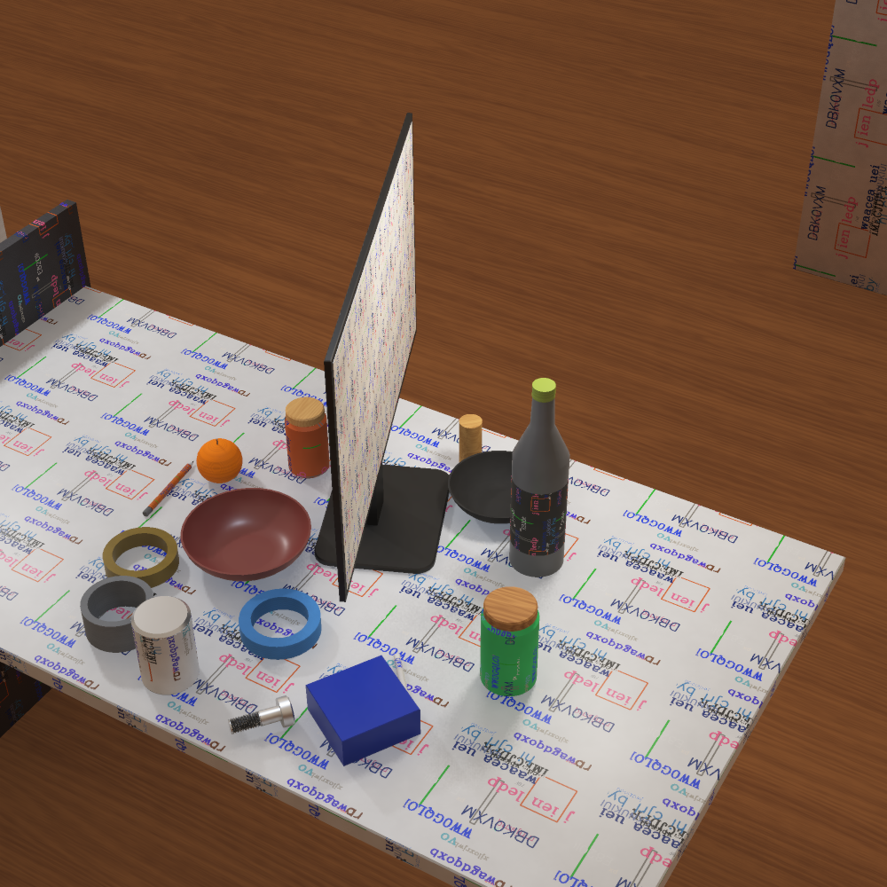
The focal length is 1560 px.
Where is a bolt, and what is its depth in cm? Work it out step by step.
Pixel: (265, 717)
Opposite edges: (229, 727), (292, 709)
Size in the image = √((292 − 229)² + (727 − 709)²) = 66 px
Actual size ≈ 7.9 cm
Distance = focal length × actual size / size in the image = 1560 × 7.9 / 66 = 186.7 cm
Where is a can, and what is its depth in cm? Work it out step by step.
Pixel: (165, 645)
Opposite edges: (157, 597), (174, 692)
Size in the image = √((174 − 157)² + (692 − 597)²) = 97 px
Actual size ≈ 12.4 cm
Distance = focal length × actual size / size in the image = 1560 × 12.4 / 97 = 199.4 cm
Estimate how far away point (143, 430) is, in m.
2.404
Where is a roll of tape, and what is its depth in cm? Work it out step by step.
Pixel: (143, 539)
Opposite edges: (106, 546), (178, 564)
Size in the image = √((178 − 106)² + (564 − 546)²) = 74 px
Actual size ≈ 10.7 cm
Distance = focal length × actual size / size in the image = 1560 × 10.7 / 74 = 225.6 cm
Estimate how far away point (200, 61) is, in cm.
519.9
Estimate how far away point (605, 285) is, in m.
4.127
